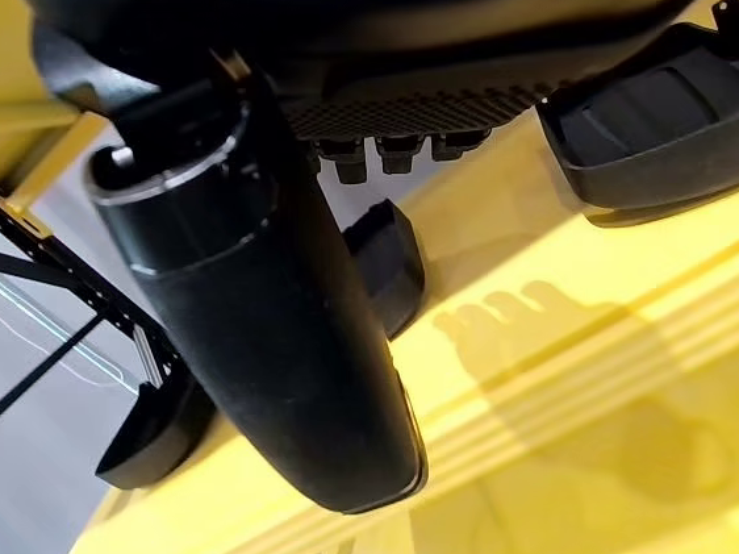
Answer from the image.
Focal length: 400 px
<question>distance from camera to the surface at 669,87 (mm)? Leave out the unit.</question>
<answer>308</answer>
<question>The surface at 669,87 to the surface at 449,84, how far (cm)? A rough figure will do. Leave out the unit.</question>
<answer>34</answer>
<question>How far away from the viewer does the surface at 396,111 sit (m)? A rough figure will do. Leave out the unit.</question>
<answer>0.07</answer>
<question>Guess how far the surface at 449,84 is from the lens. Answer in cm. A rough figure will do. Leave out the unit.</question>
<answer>6</answer>
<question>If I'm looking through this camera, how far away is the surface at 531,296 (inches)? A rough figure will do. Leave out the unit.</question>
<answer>10</answer>
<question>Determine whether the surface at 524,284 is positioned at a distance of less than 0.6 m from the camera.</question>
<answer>Yes</answer>
